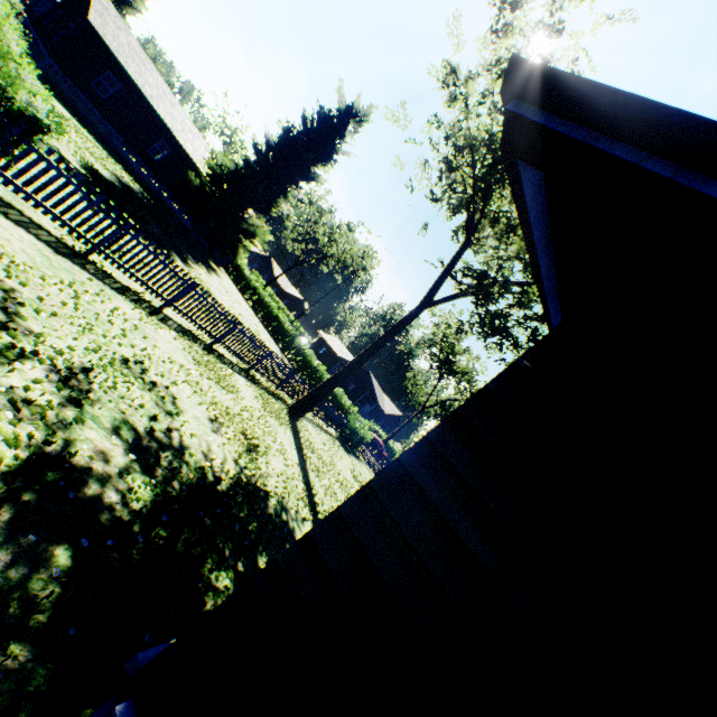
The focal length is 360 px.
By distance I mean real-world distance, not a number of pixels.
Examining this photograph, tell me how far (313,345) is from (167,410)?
206ft

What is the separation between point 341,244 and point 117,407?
58068mm

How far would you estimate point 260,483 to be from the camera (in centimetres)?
845

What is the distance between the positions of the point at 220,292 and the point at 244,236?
11056 millimetres

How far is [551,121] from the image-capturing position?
1.37m

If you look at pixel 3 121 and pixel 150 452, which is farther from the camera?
pixel 3 121

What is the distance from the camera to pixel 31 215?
783 cm

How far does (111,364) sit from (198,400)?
2471 millimetres

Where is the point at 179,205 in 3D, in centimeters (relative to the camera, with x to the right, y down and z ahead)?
(-1656, -1417, 3322)

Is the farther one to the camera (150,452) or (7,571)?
(150,452)

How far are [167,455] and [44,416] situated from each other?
6.43 ft

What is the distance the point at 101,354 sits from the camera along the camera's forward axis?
21.0ft

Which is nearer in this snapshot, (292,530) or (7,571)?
(7,571)

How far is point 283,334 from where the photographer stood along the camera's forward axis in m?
34.7

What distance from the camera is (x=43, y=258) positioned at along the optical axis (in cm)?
698

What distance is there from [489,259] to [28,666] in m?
25.6

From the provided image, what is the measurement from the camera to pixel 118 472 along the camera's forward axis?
4781mm

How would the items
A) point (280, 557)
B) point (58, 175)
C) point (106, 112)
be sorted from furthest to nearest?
point (106, 112) → point (58, 175) → point (280, 557)

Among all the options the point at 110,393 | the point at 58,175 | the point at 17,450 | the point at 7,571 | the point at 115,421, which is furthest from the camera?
the point at 58,175

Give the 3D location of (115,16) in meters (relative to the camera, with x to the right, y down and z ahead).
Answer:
(-17.61, -24.85, 26.03)

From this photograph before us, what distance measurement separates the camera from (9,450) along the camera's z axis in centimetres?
367

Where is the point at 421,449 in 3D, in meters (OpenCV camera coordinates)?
(0.39, 0.56, 2.19)

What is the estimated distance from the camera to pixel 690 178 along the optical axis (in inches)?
43.9
